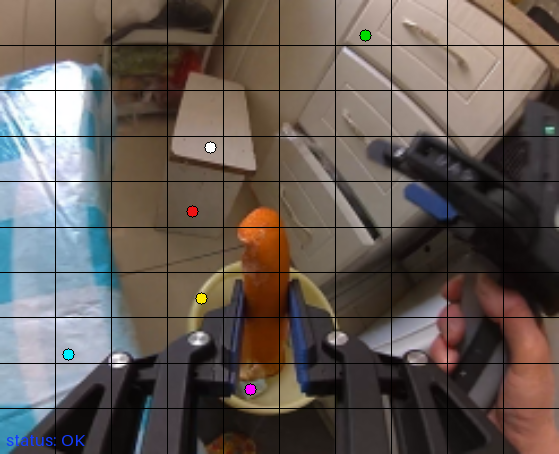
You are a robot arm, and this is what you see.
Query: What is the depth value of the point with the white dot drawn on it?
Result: Around 47.2 cm.
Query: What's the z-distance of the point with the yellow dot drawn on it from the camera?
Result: Around 31.0 cm.
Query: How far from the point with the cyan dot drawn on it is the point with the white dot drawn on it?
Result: Around 44.1 cm.
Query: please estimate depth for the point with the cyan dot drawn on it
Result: Around 8.6 cm.
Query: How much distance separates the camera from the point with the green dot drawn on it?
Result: Around 38.3 cm.
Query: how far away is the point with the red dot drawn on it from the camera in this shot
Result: Around 57.8 cm.
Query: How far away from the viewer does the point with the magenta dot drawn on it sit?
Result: Around 37.4 cm.
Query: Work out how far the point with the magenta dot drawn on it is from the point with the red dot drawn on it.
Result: Around 39.4 cm.
